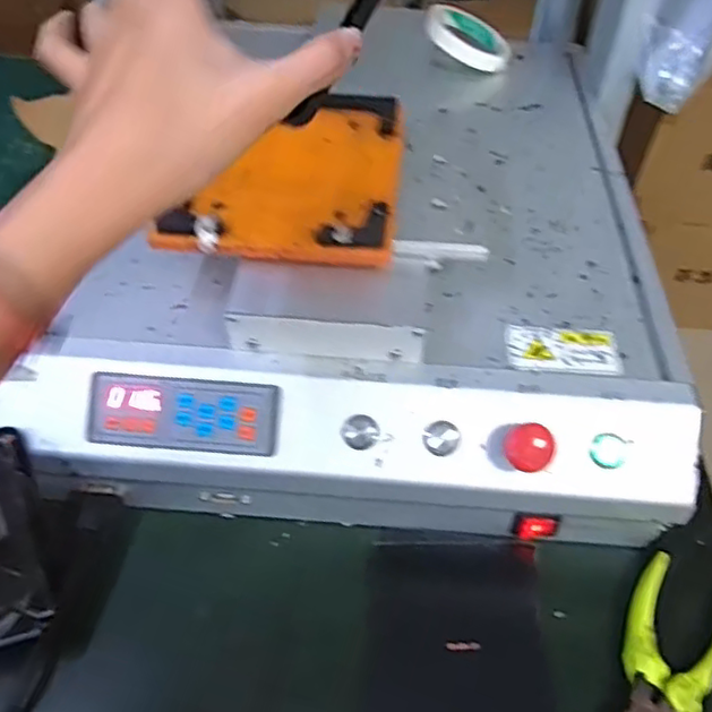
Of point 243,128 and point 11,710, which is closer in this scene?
point 243,128

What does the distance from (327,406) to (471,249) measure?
14.2 cm

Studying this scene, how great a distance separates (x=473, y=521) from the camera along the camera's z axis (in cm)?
46.8

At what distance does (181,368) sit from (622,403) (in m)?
0.267

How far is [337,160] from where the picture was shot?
0.505 m

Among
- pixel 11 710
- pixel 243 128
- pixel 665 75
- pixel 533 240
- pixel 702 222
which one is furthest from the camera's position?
pixel 702 222

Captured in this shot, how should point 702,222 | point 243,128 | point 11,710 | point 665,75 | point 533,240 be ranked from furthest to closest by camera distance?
point 702,222 > point 665,75 > point 533,240 > point 11,710 > point 243,128

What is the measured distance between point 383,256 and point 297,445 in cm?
12.9

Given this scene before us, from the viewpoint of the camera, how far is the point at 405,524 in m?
0.478

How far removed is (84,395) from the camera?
43.0cm

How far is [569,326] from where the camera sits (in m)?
0.462

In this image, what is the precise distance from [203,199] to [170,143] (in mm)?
207

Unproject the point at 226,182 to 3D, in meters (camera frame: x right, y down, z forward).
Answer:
(-0.087, -0.117, 0.475)

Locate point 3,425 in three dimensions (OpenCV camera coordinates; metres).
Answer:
(-0.214, 0.042, 0.425)

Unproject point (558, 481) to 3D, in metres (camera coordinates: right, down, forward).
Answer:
(0.121, 0.075, 0.413)

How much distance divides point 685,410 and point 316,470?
0.224 meters

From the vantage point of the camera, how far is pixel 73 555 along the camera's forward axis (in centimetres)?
45.1

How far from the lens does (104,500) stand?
466mm

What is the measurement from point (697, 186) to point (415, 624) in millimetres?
1466

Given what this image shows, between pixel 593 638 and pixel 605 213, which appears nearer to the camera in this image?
pixel 593 638

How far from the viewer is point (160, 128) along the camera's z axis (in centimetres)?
25.6

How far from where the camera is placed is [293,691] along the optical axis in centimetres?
40.5

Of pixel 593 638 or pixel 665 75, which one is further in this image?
pixel 665 75
